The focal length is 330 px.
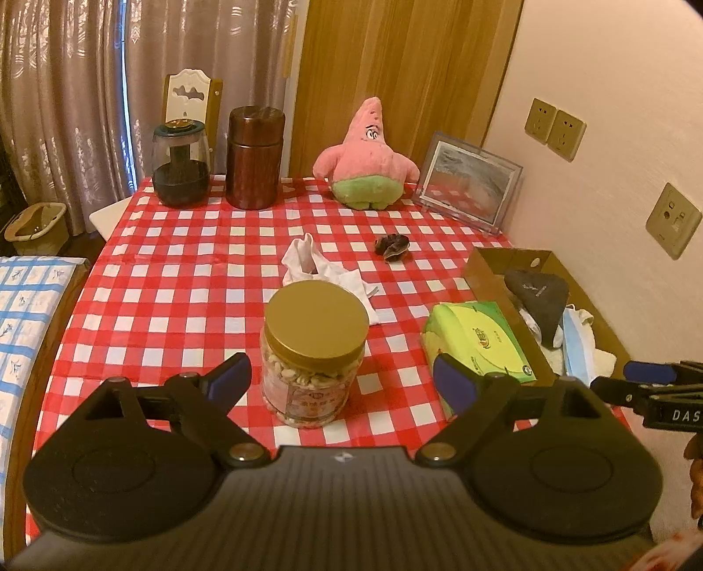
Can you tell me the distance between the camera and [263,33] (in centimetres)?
111.9

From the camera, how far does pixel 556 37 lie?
0.451 m

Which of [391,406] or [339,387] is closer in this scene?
[339,387]

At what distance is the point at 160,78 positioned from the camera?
45.13 inches

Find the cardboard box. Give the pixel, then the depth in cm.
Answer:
(486, 274), 50.4 cm

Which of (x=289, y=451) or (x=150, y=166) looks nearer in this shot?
(x=289, y=451)

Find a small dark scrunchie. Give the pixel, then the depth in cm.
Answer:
[391, 247], 55.8 cm

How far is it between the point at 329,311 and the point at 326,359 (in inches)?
2.02

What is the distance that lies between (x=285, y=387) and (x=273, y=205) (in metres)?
0.459

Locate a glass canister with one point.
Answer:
[181, 165]

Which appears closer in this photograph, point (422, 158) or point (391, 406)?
point (391, 406)

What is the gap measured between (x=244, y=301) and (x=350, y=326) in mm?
231

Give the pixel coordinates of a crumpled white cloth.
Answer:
(322, 274)

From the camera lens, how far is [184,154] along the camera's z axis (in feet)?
1.791

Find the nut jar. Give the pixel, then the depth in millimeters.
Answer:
(314, 351), 259 millimeters

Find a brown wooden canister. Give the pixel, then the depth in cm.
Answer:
(255, 158), 57.5 cm

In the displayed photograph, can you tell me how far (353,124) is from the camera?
0.665 meters

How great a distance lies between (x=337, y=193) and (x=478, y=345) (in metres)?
0.443

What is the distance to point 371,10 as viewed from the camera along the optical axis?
51.8cm

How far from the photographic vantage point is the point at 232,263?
0.513 metres

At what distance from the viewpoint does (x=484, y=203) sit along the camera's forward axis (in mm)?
685

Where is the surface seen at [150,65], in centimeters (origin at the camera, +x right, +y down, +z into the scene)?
(-89.9, -99.3, 108.4)

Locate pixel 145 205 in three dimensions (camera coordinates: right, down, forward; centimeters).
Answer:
(-41.7, -15.4, 59.0)
